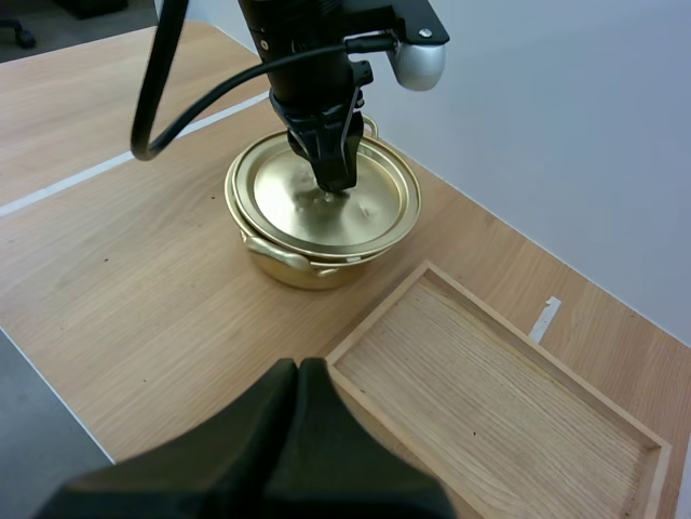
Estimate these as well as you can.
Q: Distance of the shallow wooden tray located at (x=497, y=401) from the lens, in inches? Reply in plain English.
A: Looking through the camera, the shallow wooden tray located at (x=497, y=401) is about 14.1 inches away.
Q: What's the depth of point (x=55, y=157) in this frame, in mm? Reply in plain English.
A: Point (x=55, y=157) appears at a camera distance of 435 millimeters.
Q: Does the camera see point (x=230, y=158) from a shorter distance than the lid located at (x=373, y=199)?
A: No.
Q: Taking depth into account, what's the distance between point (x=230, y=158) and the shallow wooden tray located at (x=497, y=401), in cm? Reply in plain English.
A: The Euclidean distance from point (x=230, y=158) to the shallow wooden tray located at (x=497, y=401) measures 38.1 centimeters.
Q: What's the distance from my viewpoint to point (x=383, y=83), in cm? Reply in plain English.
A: The z-distance from the camera to point (x=383, y=83) is 51.7 centimeters.
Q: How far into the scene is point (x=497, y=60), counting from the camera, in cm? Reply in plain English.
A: The camera sees point (x=497, y=60) at a depth of 41.4 centimeters.
